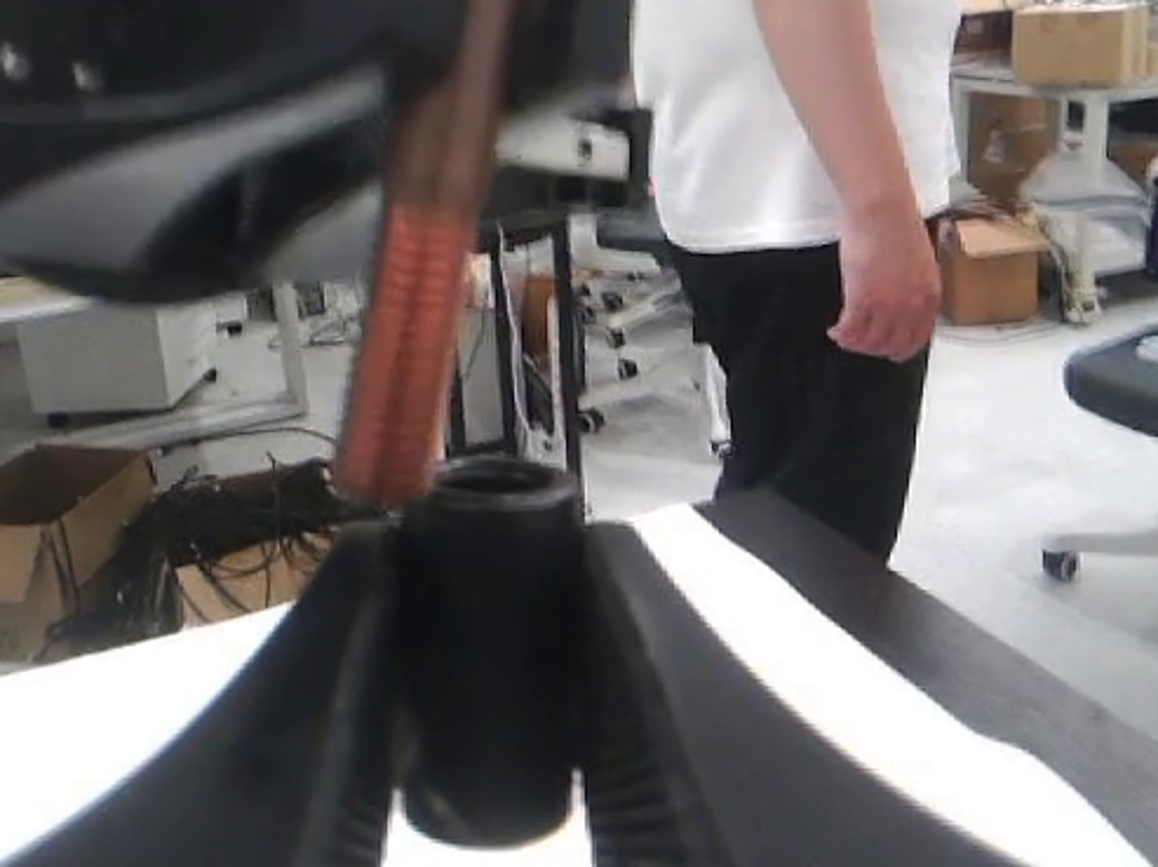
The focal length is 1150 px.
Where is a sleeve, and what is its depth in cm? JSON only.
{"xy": [489, 583], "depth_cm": 10.4}
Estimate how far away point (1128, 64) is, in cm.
282.2
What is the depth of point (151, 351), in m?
2.853
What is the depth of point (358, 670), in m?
0.088
